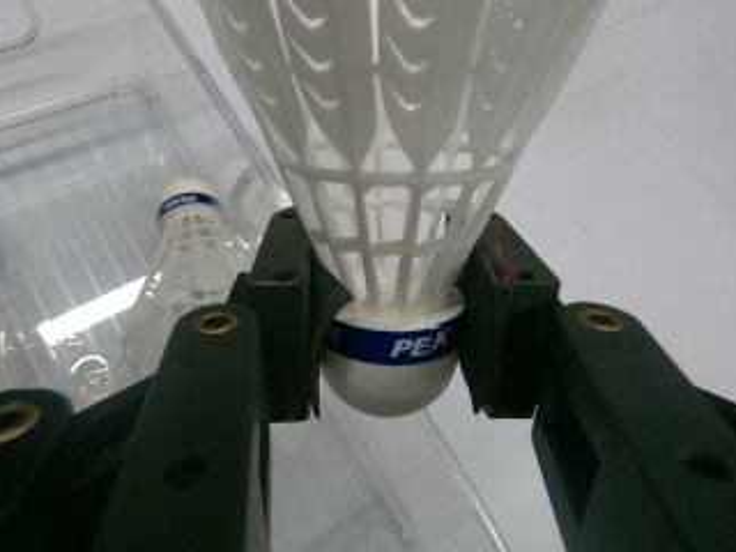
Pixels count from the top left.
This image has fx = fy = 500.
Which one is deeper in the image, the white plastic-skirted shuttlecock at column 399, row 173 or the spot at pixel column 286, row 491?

spot at pixel column 286, row 491

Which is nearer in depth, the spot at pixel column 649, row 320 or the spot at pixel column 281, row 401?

spot at pixel column 281, row 401

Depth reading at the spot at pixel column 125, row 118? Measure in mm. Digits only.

230

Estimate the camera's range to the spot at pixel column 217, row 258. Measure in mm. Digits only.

185

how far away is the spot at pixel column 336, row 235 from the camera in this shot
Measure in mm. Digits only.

80

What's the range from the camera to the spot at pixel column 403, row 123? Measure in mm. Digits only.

65

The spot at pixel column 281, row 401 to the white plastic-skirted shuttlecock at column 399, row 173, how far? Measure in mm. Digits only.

46

